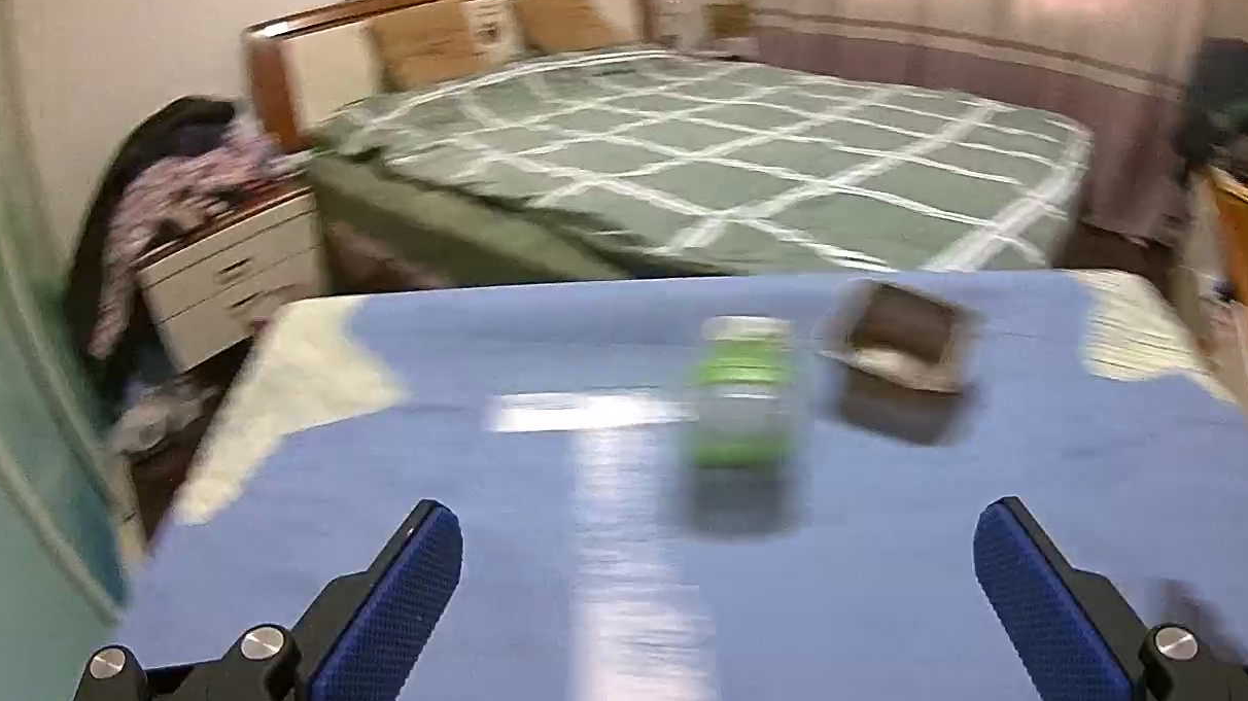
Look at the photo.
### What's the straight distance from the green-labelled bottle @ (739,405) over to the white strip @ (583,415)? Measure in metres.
The straight-line distance between the green-labelled bottle @ (739,405) and the white strip @ (583,415) is 0.096 m.

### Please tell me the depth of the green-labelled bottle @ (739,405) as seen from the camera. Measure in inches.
Seen from the camera, the green-labelled bottle @ (739,405) lies at a depth of 10.2 in.

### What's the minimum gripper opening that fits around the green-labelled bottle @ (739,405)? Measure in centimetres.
To fit around the green-labelled bottle @ (739,405), the fingers should spread 3.9 cm.

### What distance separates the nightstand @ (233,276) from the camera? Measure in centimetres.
From where the picture was taken, the nightstand @ (233,276) is about 143.4 cm away.

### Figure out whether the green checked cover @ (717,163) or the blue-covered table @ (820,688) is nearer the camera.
In the depth comparison of the blue-covered table @ (820,688) and the green checked cover @ (717,163), the closer one is the blue-covered table.

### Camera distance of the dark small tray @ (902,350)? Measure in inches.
From the viewpoint of this photo, the dark small tray @ (902,350) is 13.3 in away.

